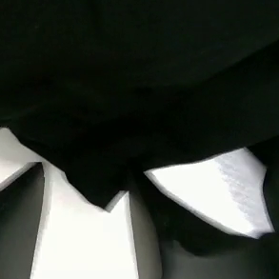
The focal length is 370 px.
Prompt: i need the depth for the black cloth located at column 103, row 40
No need to be exact.
Response: 0.13 m

Prompt: Q: distance between the spot at column 146, row 225 and the black cloth located at column 103, row 40? No need to be exact.
Response: 0.07 m

Prompt: i need the depth for the spot at column 15, row 94
No need to be exact.
Response: 0.14 m

Prompt: what depth is the spot at column 32, row 56 at
No need to be exact.
Response: 0.13 m

Prompt: Tell me if the spot at column 168, row 122 is beyond 0.3 m from the camera.
Response: No

Prompt: From the spot at column 44, row 110, how far is the spot at column 85, row 38? No need to be exact.
Response: 0.03 m

